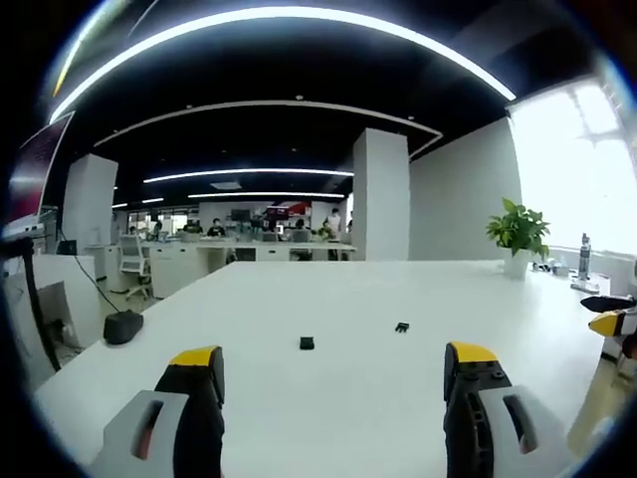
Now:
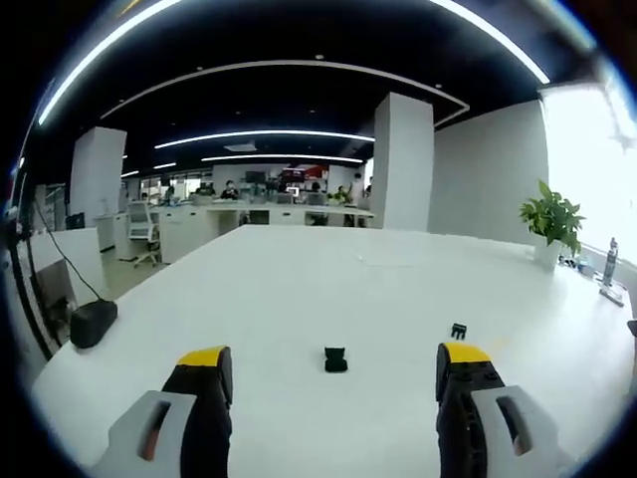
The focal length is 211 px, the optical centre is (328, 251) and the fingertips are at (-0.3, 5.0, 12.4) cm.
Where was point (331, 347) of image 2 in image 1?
[306, 337]
